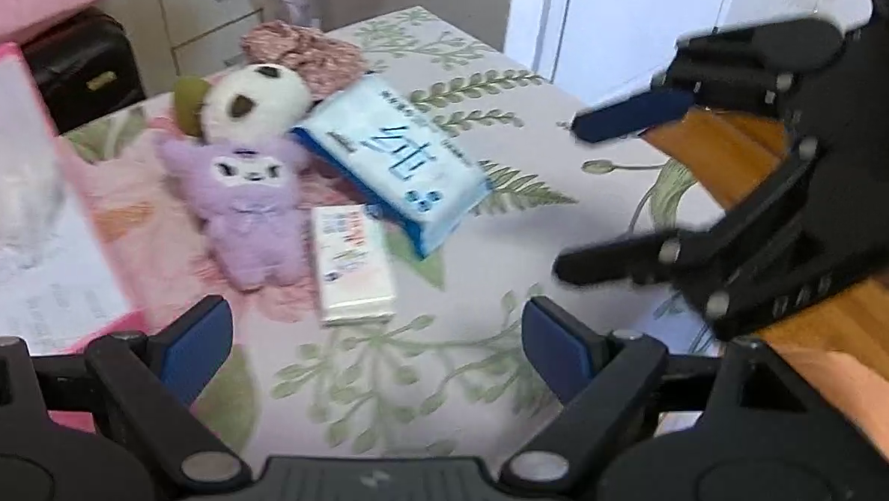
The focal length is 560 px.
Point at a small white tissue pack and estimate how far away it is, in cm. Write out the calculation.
Location: (354, 263)
Edges: (314, 267), (389, 260)
Size in the image = √((389 − 314)² + (267 − 260)²) = 75 px
Actual size ≈ 4.4 cm
Depth = focal length × actual size ÷ size in the image = 560 × 4.4 ÷ 75 = 32.9 cm
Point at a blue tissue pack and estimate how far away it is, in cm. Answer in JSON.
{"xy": [395, 162], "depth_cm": 36.9}
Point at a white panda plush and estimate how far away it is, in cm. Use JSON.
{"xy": [257, 98], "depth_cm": 37.9}
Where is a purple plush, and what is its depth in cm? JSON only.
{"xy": [253, 207], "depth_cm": 33.1}
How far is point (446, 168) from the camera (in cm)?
37.6
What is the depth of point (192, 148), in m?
0.350
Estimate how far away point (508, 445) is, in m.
0.259
